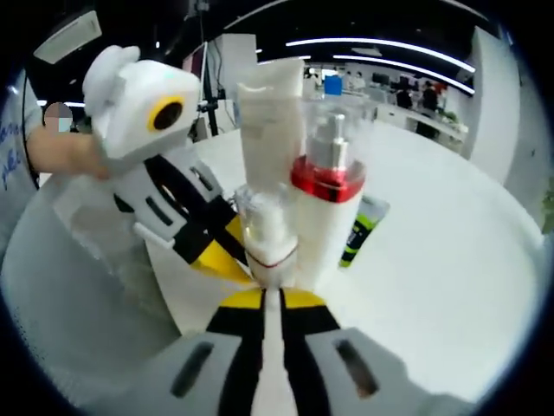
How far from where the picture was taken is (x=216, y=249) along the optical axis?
4.76 inches

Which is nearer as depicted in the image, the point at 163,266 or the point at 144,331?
the point at 144,331

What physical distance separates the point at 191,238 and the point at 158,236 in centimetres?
2.3

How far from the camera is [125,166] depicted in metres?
0.088

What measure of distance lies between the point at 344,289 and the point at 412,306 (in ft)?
0.277

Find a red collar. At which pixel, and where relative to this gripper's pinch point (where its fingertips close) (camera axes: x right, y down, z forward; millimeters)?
(327, 179), offset (15, -68, -44)

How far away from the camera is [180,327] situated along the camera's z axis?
0.130 meters

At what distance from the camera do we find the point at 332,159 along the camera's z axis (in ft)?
0.269

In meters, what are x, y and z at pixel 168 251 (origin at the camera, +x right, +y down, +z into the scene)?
(-0.139, 0.060, 0.207)

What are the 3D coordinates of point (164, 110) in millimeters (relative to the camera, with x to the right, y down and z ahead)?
(-63, -56, 81)

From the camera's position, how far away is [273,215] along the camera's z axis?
0.088 meters

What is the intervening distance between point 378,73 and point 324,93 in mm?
2889

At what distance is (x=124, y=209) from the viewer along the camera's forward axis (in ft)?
0.319

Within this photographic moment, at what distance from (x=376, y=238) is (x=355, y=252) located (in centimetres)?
4.3

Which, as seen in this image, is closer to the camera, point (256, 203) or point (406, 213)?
point (256, 203)

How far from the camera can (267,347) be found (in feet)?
0.397

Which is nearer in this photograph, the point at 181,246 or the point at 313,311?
the point at 313,311

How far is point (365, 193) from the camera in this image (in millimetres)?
285
